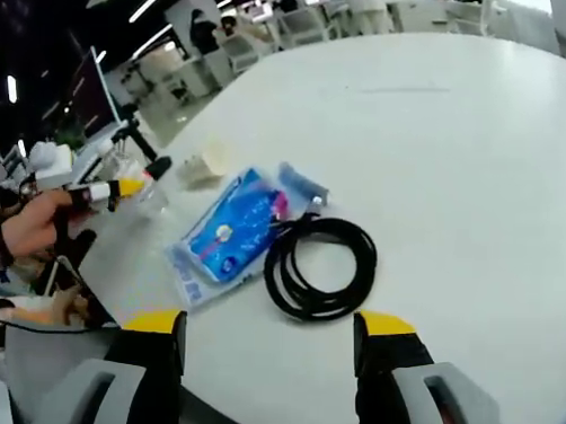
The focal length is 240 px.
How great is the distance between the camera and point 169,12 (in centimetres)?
295.0

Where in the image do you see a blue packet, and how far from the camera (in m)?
(231,236), 0.277 m

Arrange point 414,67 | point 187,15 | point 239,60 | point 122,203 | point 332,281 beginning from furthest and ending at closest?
point 187,15 > point 239,60 > point 122,203 > point 414,67 > point 332,281

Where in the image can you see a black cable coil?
(320, 267)

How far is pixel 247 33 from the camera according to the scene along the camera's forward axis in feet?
7.044

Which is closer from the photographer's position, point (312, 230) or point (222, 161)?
point (312, 230)

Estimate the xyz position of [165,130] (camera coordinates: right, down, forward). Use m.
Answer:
(-1.807, -1.258, 3.206)

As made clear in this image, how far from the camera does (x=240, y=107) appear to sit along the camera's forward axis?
0.615 metres

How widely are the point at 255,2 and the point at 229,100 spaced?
326.4 cm

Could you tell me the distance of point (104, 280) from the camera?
0.347 metres

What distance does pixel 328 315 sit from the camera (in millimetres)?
197

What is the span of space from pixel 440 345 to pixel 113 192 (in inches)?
17.28

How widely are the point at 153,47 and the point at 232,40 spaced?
266.6cm

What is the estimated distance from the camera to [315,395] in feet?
0.512

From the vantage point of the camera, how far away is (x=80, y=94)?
47.1 centimetres

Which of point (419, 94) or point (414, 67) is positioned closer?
point (419, 94)

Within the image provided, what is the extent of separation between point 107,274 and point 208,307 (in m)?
0.270

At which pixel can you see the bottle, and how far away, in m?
(149, 197), 0.365 m

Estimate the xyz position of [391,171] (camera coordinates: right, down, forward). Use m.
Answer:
(0.140, -0.049, 0.280)

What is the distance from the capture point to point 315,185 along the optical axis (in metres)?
0.270
